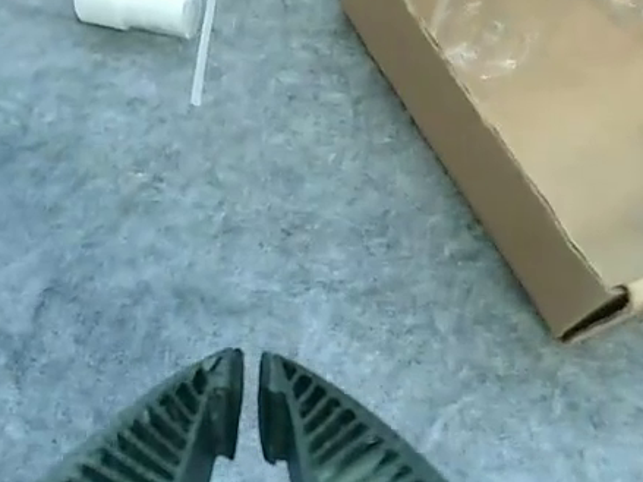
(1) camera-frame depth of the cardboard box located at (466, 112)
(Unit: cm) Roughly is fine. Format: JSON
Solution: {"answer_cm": 19}
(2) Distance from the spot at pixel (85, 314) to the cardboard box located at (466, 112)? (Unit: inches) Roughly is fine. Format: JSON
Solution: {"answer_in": 5}
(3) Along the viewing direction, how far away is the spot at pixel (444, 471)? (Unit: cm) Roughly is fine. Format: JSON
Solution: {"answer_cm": 18}
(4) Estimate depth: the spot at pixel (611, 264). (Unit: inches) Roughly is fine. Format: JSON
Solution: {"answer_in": 8}
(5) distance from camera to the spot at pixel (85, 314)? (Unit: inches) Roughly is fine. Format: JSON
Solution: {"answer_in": 8}
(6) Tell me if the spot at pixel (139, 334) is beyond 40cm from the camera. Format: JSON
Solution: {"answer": false}
